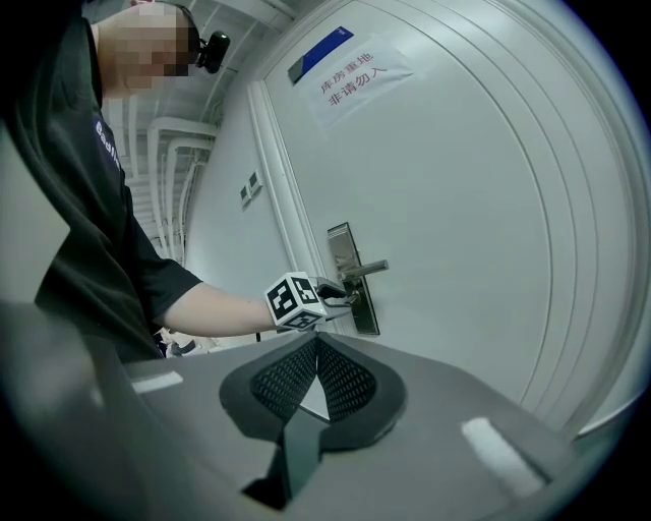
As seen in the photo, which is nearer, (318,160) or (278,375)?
(278,375)

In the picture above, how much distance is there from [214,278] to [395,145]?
5.609ft

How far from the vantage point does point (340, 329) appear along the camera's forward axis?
499mm

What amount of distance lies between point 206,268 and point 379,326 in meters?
1.821

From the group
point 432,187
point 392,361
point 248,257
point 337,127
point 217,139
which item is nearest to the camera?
point 392,361

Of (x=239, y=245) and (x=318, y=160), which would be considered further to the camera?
(x=239, y=245)

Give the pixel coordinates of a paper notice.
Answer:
(350, 76)

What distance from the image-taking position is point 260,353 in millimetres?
72

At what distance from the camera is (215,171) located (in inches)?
36.60

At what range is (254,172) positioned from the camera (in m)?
0.605

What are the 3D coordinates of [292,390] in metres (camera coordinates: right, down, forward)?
(-0.019, 0.079, 0.074)

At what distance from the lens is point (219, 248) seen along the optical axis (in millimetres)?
1071

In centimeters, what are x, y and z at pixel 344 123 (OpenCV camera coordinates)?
(5.4, -36.8, 34.2)

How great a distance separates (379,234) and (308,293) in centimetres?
22.6

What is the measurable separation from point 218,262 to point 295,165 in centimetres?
110.2

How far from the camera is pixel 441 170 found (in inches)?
9.75

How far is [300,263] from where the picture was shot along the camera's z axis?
520 millimetres

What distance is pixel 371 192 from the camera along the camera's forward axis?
352mm
